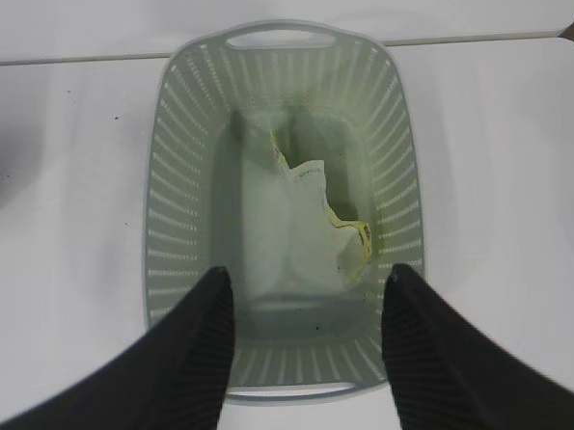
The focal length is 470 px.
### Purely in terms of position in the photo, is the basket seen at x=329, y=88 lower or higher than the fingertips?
higher

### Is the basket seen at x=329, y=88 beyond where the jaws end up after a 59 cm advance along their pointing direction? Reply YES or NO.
NO

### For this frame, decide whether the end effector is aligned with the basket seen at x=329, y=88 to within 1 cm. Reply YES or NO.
NO

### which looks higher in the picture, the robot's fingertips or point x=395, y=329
the robot's fingertips

